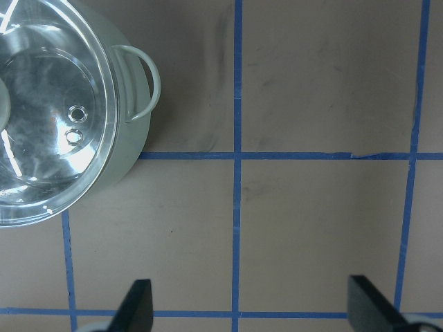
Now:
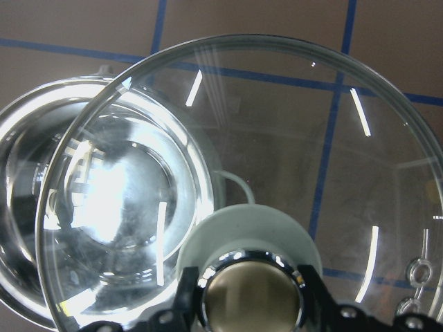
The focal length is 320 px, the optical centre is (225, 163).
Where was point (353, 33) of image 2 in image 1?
out of view
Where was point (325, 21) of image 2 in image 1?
out of view
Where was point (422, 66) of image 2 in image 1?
out of view
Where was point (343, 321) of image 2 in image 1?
on the gripper
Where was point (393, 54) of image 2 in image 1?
out of view
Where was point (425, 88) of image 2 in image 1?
out of view
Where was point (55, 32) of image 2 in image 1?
out of view
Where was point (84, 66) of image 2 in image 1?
out of view
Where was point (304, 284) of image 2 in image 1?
on the gripper
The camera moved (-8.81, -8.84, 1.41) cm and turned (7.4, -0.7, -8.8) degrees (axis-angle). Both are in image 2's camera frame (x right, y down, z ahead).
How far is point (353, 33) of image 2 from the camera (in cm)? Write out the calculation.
Same point in image 1: out of view, so can't triangulate
Depth ≈ 40.7 cm
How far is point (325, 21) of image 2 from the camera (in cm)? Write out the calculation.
Same point in image 1: out of view, so can't triangulate
Depth ≈ 40.7 cm
